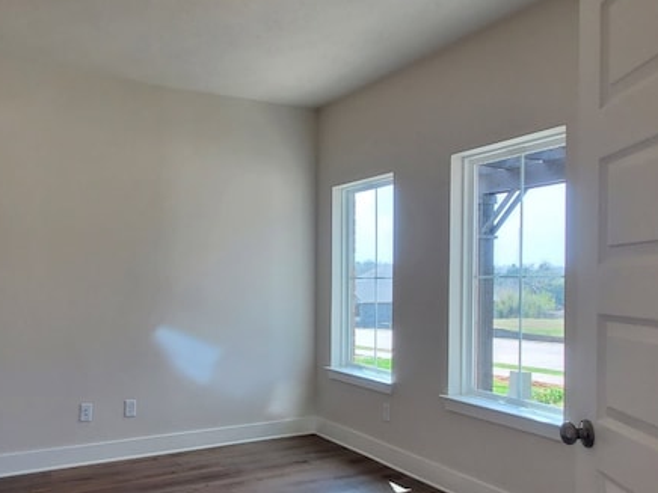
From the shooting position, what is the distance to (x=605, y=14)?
1.45 metres

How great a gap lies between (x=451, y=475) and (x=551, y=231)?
1.50m

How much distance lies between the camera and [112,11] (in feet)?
9.58

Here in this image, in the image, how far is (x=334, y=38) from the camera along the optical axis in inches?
132

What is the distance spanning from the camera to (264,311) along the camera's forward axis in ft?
14.7

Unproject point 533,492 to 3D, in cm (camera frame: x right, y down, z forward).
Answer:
(101, 123, 292)

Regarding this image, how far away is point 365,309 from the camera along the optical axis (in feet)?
14.4

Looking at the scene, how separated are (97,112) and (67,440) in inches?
87.6

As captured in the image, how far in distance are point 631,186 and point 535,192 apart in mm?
1905

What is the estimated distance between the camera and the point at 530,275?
3.15 m

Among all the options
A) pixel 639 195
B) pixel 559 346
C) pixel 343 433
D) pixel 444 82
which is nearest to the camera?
pixel 639 195

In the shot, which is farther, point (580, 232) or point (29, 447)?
point (29, 447)

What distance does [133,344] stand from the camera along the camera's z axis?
3.87 meters

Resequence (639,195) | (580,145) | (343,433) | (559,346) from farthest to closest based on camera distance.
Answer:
1. (343,433)
2. (559,346)
3. (580,145)
4. (639,195)

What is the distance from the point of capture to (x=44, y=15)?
2942 millimetres

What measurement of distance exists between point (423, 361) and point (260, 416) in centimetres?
150

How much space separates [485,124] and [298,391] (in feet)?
8.28

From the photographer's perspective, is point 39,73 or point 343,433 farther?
point 343,433

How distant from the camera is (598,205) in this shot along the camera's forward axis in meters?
1.43

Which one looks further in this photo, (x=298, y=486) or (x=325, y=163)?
(x=325, y=163)

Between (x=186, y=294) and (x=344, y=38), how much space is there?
6.70 ft

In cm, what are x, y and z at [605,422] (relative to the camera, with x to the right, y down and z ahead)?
(62, 40, 136)

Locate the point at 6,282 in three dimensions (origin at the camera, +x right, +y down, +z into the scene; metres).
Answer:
(-2.04, 0.23, 3.44)
